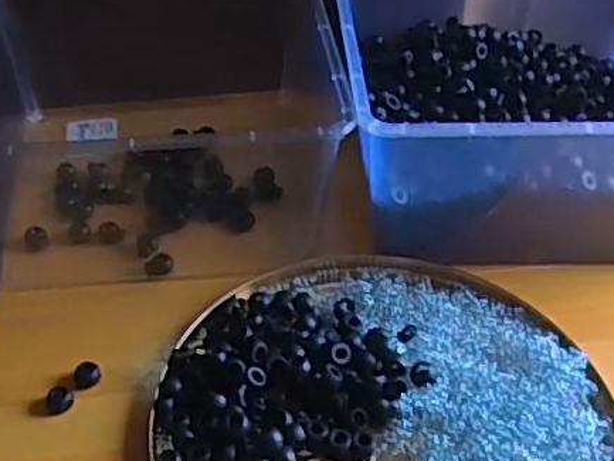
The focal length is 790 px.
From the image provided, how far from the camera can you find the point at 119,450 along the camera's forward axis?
0.50m

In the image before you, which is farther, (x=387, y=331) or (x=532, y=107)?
(x=532, y=107)

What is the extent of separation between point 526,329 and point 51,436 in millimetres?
336

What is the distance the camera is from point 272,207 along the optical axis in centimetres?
67.4

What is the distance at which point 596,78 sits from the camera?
2.381ft

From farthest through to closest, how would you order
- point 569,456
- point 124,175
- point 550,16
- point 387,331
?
point 550,16, point 124,175, point 387,331, point 569,456

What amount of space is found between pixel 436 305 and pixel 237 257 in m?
0.16

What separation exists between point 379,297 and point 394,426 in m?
0.11

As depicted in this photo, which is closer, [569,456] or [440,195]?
[569,456]

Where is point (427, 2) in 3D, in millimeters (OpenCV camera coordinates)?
(116, -222, 795)

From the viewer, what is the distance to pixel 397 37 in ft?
2.56

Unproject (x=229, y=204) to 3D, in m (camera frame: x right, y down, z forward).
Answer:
(-0.067, -0.021, 0.672)

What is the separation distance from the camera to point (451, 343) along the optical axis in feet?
1.81

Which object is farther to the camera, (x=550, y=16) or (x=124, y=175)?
(x=550, y=16)

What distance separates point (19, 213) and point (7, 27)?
0.606ft

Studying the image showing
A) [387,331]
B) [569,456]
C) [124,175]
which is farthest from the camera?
[124,175]

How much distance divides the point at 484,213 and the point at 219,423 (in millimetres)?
249

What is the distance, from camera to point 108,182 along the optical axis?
2.263ft

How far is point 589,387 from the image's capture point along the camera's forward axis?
52.9cm

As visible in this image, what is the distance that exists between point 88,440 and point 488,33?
48.7 cm

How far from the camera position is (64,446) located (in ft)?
1.65

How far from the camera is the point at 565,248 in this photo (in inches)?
24.78

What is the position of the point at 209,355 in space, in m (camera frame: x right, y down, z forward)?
(-0.067, 0.086, 0.533)
